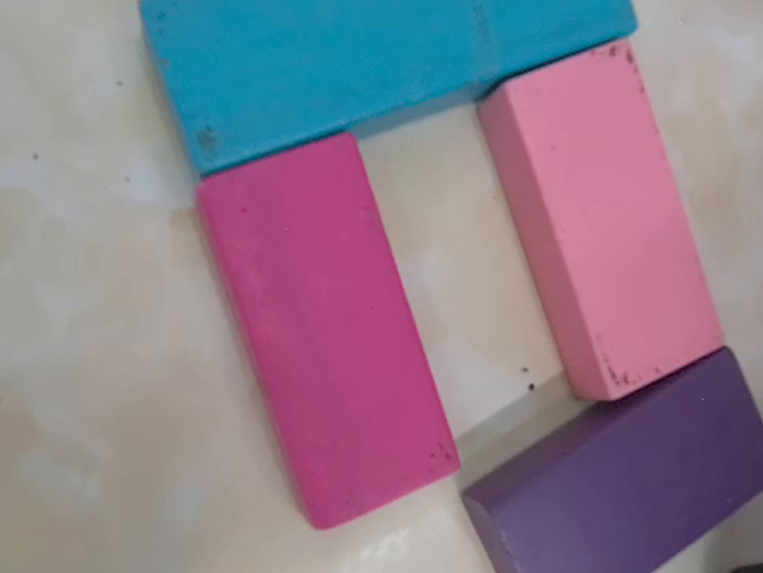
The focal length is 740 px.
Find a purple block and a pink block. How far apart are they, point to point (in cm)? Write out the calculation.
Purple block: at (609, 497), depth ~ 14.3 cm
Pink block: at (571, 126), depth ~ 14.0 cm
Offset across the image ~ 6.7 cm
Depth offset = 14.3 - 14.0 = 0.3 cm
Straight-line distance = sqrt(offset across the image**2 + depth offset**2) = sqrt(6.7**2 + 0.3**2) = 6.7 cm
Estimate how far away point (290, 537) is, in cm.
14.1
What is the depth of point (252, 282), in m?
0.125
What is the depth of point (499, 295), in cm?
15.3
